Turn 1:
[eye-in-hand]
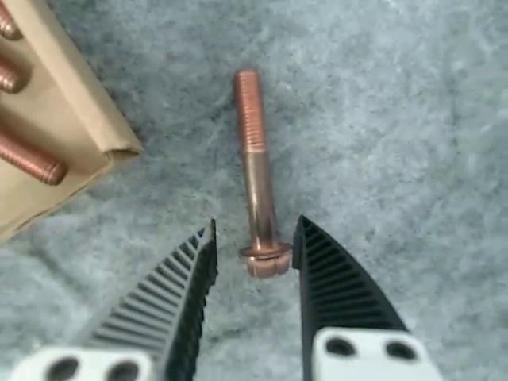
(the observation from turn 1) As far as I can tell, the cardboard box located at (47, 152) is 13.2 centimetres from the camera.
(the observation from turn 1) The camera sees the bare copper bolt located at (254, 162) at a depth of 13.0 centimetres.
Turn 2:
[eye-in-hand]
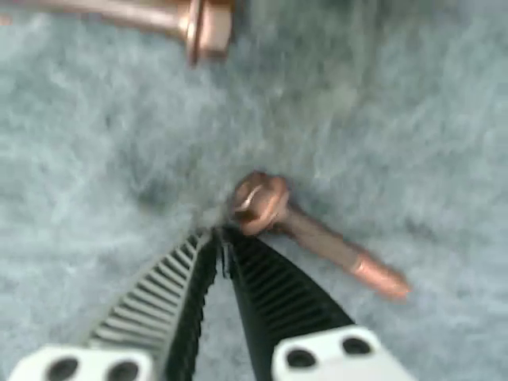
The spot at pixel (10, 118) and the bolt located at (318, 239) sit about 9.8 centimetres from each other.
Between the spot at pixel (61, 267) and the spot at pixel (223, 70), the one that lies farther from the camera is the spot at pixel (61, 267).
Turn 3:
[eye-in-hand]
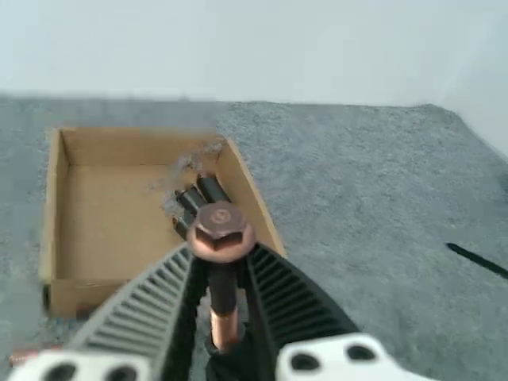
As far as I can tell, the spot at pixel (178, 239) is 28.7 centimetres from the camera.
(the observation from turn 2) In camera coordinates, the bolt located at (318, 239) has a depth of 11.4 centimetres.
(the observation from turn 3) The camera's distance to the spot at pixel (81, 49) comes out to 37.2 centimetres.
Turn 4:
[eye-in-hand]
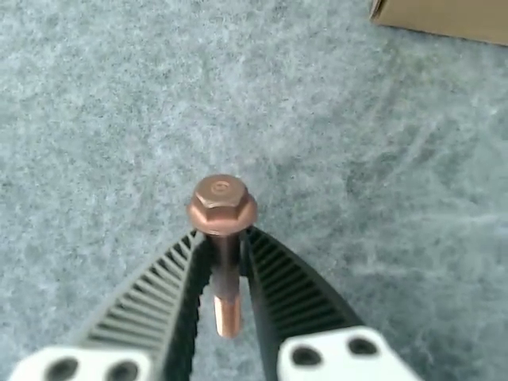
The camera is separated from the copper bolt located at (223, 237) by 11.7 centimetres.
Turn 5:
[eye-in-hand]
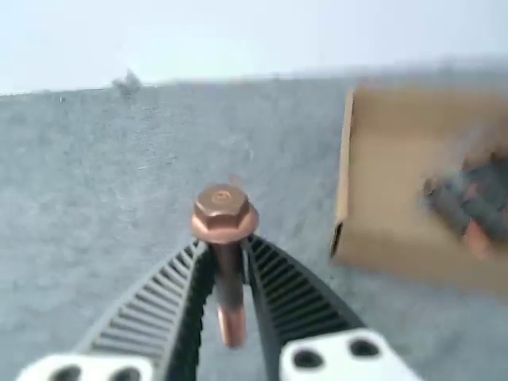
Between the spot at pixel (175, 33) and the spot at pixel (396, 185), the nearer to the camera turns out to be the spot at pixel (396, 185).
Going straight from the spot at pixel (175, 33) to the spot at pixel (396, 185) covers 28.6 centimetres.
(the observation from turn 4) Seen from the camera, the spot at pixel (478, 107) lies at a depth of 15.4 centimetres.
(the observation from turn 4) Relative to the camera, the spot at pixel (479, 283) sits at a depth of 14.2 centimetres.
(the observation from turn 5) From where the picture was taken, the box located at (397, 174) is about 27.0 centimetres away.
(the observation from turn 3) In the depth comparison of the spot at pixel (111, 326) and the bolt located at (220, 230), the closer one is the spot at pixel (111, 326).
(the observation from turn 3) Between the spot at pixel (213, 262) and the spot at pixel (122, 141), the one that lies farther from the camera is the spot at pixel (122, 141).
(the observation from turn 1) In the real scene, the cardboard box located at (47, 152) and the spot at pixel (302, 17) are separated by 10.5 centimetres, point to point.
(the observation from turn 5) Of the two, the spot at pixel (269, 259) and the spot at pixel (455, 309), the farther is the spot at pixel (455, 309).
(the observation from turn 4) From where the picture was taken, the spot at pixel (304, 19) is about 16.9 centimetres away.
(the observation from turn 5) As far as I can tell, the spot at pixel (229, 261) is 11.9 centimetres from the camera.
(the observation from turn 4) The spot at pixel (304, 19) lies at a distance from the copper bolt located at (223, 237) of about 11.4 centimetres.
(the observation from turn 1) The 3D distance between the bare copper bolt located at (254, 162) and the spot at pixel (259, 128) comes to 1.3 centimetres.
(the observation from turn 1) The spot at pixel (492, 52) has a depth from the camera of 13.2 centimetres.
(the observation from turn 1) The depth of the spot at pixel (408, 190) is 13.8 centimetres.
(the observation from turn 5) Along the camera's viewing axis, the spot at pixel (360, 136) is 30.1 centimetres out.
